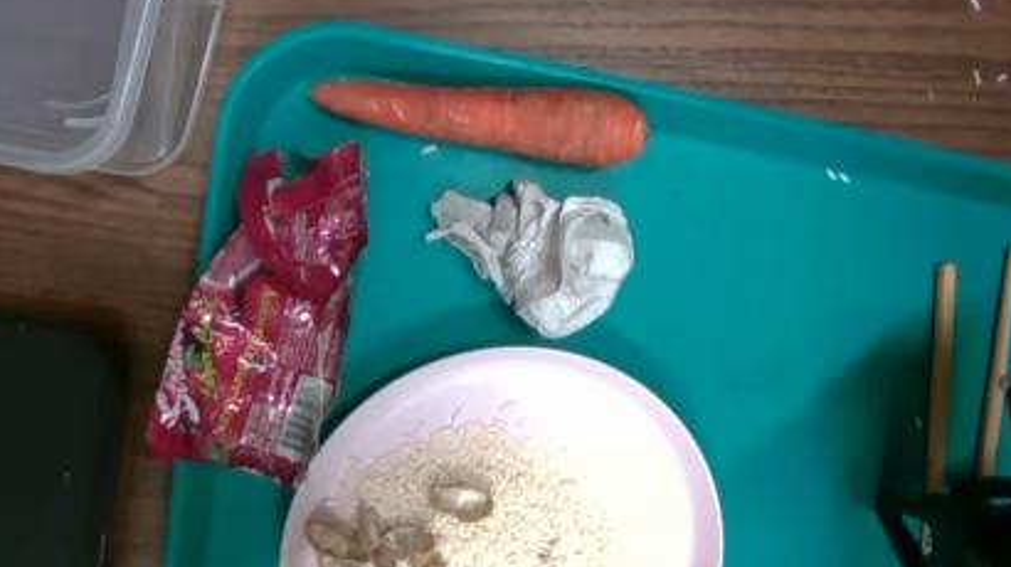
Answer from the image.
Ignore everything else; how wide is the red wrapper at x=250, y=383?

Approx. 5.5 centimeters

For this image, determine the depth of the carrot at x=580, y=126.

Approx. 30.6 centimeters

How much length does the red wrapper at x=250, y=383 have?

Approx. 11.5 centimeters

